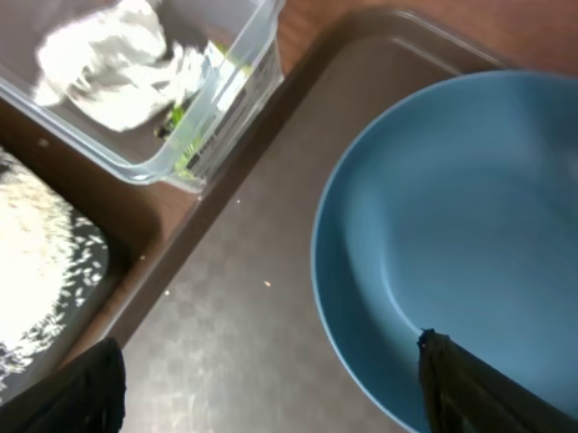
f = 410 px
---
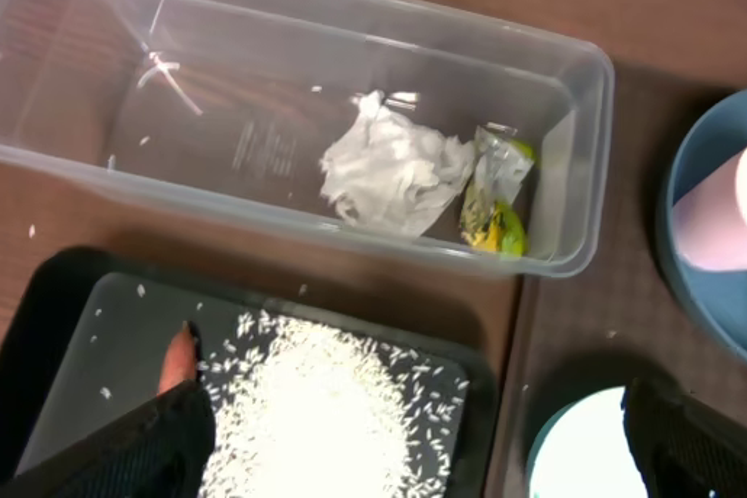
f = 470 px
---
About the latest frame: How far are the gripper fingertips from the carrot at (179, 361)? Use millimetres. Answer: 234 millimeters
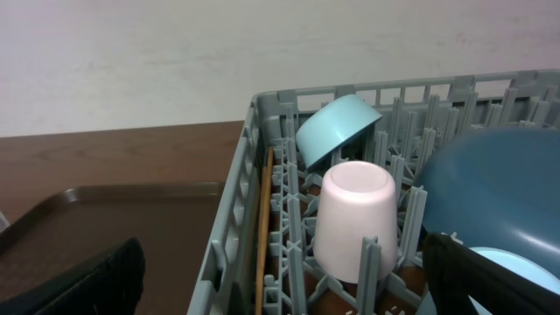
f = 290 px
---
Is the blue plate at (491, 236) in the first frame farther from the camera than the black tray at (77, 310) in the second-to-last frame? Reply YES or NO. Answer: NO
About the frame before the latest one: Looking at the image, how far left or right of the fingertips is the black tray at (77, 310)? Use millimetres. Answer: Left by 211 millimeters
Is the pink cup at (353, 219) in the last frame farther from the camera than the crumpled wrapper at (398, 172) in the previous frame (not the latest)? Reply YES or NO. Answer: NO
